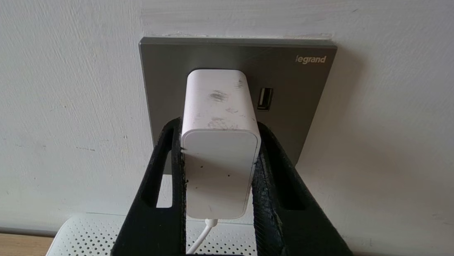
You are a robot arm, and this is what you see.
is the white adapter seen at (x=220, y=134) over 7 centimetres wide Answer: no
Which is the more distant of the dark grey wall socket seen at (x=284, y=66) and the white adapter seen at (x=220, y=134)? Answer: the dark grey wall socket
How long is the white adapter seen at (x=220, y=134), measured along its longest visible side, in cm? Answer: 7.0 centimetres
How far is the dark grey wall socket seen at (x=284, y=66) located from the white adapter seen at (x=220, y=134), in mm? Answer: 51 millimetres
